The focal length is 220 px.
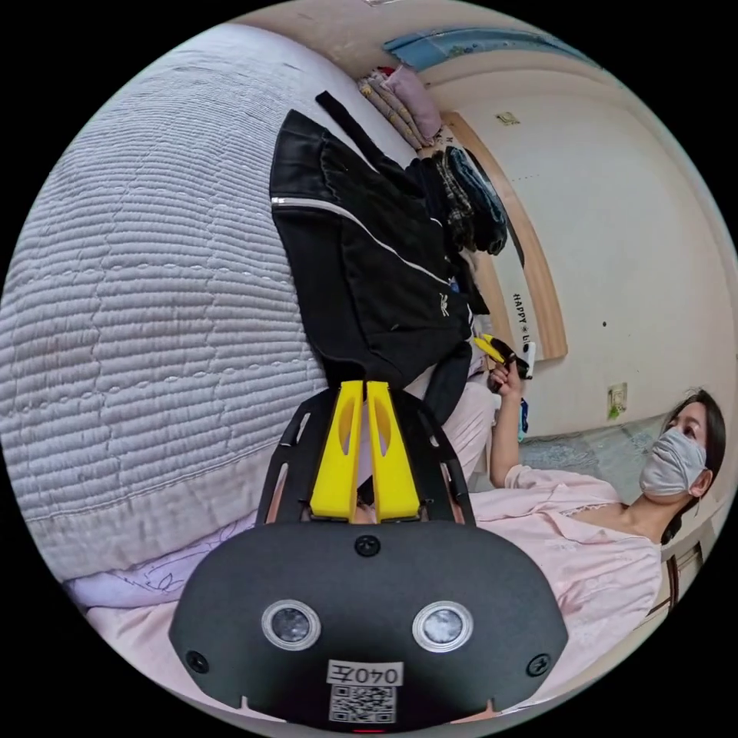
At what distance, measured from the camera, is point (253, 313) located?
120 millimetres

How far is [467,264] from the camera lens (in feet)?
2.89

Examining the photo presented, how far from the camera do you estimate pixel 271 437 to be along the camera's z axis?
12.3cm

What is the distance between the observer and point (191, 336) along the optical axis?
0.09m

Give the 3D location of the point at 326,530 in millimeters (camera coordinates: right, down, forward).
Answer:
(-12, 40, 47)

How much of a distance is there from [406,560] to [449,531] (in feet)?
0.04

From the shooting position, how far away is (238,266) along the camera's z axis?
0.360ft

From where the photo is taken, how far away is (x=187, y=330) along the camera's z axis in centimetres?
8.5

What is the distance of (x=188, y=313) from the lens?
0.09m

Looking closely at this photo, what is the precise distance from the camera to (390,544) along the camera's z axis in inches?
1.73

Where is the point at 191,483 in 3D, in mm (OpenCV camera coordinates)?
(-92, 54, 77)

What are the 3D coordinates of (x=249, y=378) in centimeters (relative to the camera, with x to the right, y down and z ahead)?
(-7.3, 0.2, 11.5)

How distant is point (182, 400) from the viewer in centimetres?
8.0
